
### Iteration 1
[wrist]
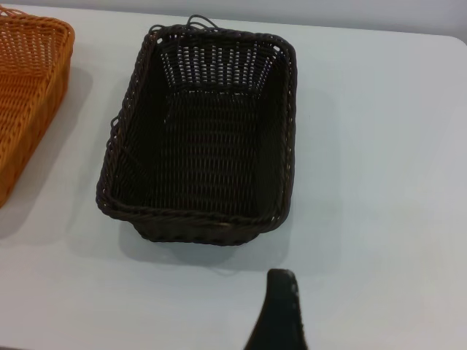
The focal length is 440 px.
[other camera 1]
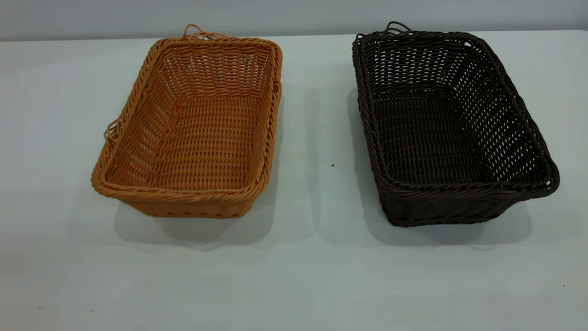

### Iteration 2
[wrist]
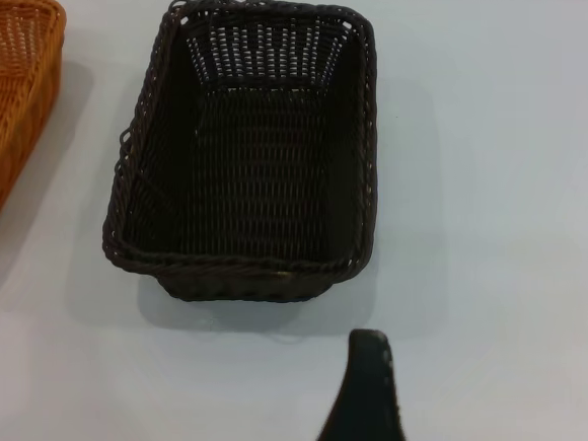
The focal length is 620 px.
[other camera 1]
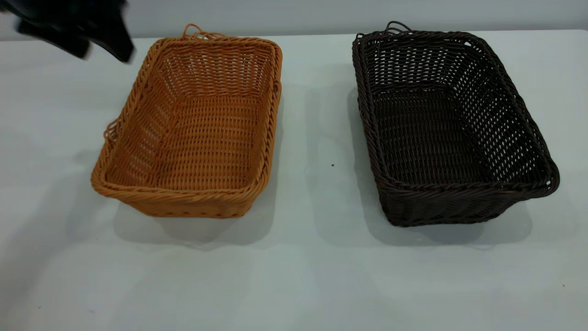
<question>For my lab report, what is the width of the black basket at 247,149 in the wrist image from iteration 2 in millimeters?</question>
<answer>about 207 mm</answer>
